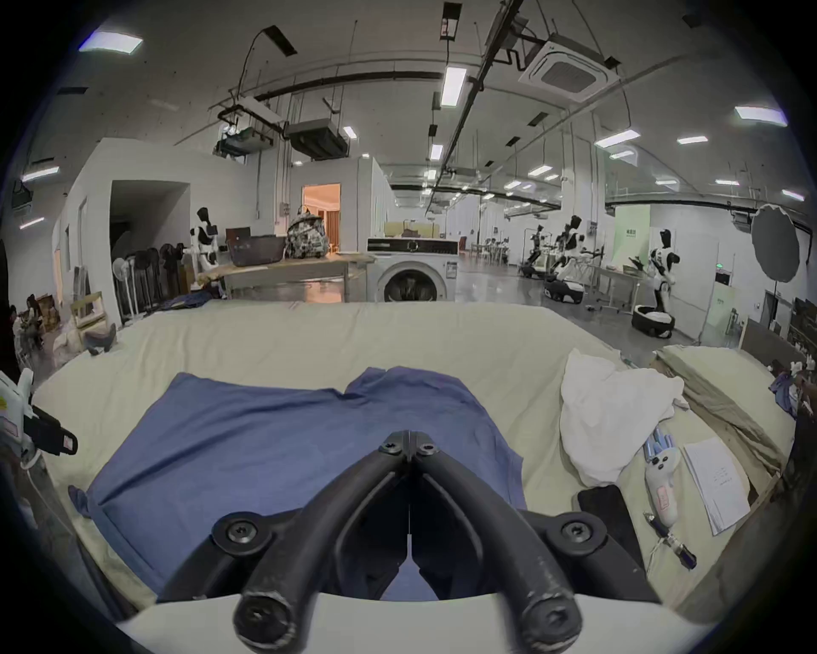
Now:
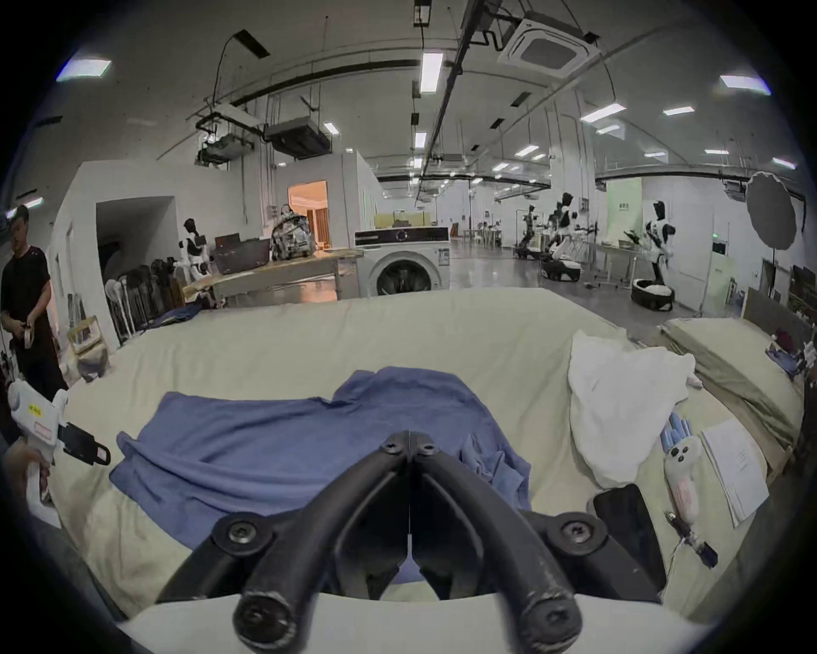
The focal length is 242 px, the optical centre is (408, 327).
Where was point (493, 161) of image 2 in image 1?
[506, 178]
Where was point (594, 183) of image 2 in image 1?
[603, 207]
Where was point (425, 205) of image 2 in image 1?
[435, 216]
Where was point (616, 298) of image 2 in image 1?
[616, 323]
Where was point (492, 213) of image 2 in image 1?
[501, 229]
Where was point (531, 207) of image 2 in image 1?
[540, 227]
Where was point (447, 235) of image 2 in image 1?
[456, 249]
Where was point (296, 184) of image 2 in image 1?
[311, 184]
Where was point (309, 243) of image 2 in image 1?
[323, 244]
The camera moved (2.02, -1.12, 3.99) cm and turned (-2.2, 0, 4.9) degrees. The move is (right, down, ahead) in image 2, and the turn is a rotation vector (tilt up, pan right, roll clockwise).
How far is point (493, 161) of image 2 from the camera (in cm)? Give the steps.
Same point in image 1: (506, 178)
Lens distortion: too large to triangulate
Depth by eye ≈ 627.7 cm
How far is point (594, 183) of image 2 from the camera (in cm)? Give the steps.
Same point in image 1: (603, 207)
Lens distortion: too large to triangulate
Depth by eye ≈ 442.0 cm
